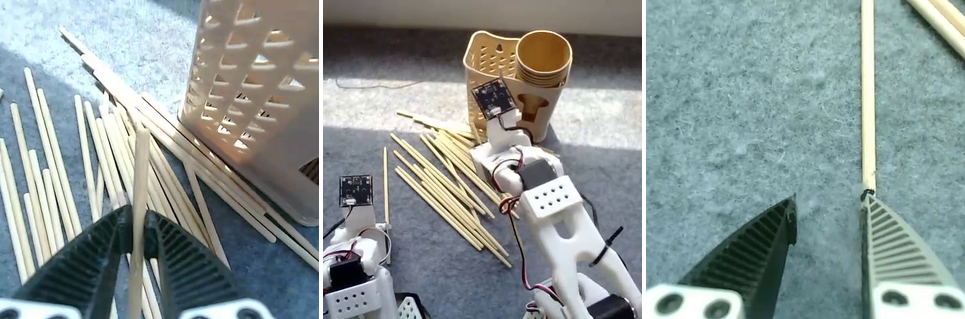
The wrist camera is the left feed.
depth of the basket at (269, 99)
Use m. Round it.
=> About 0.15 m
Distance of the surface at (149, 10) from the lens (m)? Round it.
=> About 0.28 m
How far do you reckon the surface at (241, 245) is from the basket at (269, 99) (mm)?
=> About 116 mm
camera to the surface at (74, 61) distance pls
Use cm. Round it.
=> About 26 cm
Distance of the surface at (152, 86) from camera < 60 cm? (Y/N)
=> Y
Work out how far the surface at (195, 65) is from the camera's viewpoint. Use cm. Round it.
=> About 18 cm
